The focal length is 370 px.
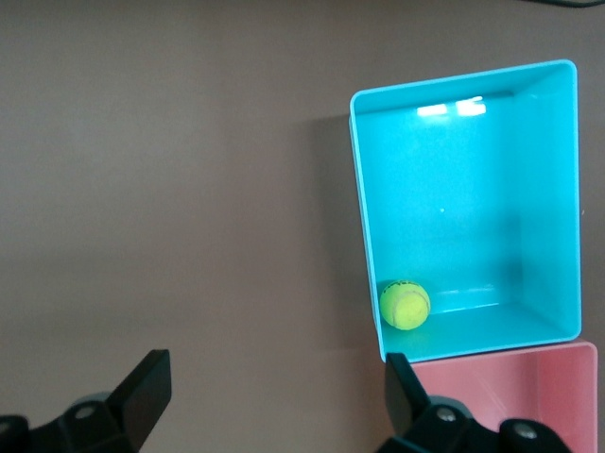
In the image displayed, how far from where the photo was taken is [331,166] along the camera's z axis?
1.622 feet

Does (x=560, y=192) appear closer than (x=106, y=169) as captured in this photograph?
Yes

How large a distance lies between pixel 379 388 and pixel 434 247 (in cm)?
22.8

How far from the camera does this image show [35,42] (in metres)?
0.467

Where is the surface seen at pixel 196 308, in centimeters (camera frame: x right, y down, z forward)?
(-15.7, 11.6, 52.6)

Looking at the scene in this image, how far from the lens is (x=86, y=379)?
0.543 meters

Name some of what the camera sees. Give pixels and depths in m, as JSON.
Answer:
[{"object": "ball", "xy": [406, 304], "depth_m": 0.471}]

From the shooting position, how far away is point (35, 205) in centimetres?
50.1

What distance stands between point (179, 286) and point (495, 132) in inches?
19.12

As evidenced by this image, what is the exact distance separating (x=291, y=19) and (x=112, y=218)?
1.174ft

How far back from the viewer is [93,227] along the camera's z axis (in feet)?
1.661

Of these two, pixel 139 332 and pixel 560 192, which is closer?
pixel 560 192

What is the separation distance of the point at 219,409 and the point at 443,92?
54.0 cm

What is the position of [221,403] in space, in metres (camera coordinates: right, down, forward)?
(-0.126, 0.266, 0.551)

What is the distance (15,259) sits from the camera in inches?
20.17

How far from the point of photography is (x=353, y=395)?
55.0 cm

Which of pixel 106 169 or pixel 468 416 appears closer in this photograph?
pixel 468 416

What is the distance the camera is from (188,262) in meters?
0.515
